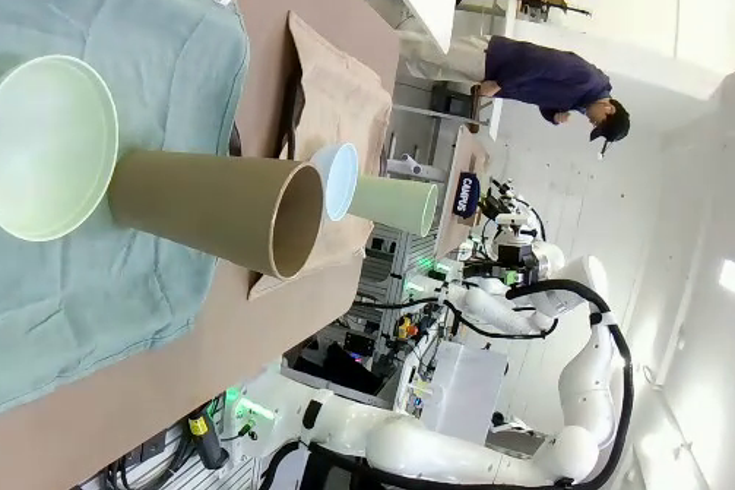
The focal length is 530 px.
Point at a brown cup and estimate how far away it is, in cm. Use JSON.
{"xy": [243, 211], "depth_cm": 35.3}
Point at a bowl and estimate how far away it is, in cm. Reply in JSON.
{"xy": [41, 135], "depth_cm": 32.2}
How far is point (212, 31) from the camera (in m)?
0.464
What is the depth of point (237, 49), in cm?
49.7
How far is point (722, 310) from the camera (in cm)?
328.6
